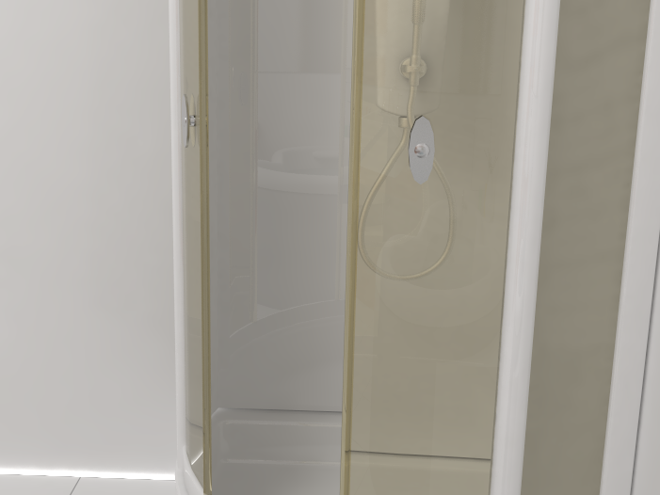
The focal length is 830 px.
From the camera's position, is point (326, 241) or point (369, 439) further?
point (326, 241)

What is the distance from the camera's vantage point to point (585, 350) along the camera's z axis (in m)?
1.44

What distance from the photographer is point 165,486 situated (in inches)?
96.4

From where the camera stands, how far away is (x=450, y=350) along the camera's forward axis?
56.2 inches

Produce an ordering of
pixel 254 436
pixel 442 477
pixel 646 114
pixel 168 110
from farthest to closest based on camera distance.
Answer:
pixel 254 436, pixel 168 110, pixel 442 477, pixel 646 114

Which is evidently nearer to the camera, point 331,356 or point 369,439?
point 369,439

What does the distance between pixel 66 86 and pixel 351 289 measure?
118 centimetres

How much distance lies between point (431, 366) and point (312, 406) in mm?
1024

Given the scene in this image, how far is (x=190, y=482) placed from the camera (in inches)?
75.9

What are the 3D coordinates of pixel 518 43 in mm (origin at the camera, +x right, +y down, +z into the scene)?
(291, -315, 1294)

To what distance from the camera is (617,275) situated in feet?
4.63

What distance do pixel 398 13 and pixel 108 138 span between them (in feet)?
3.85

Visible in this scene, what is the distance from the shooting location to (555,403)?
1451 mm

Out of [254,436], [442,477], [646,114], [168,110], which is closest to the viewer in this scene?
[646,114]

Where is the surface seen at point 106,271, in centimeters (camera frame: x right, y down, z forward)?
(-63, 7, 233)

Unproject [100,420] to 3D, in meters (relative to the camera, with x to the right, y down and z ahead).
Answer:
(-0.68, 0.51, 2.45)

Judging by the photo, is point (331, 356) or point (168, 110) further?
point (331, 356)

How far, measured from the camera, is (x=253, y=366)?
2.38 metres

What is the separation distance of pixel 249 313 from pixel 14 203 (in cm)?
72

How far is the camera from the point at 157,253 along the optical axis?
2319mm

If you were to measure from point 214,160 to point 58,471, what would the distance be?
107 centimetres

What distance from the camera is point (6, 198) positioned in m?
2.28

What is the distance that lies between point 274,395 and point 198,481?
532 millimetres
